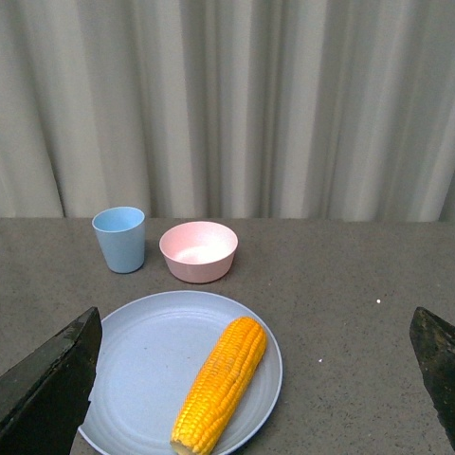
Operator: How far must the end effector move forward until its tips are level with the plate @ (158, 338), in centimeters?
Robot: 25.8 cm from the fingertips.
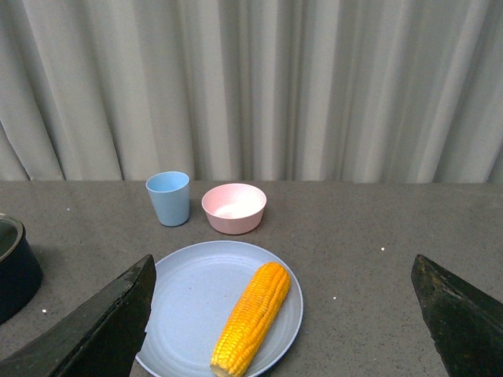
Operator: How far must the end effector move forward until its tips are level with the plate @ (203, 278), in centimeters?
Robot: 26.2 cm from the fingertips.
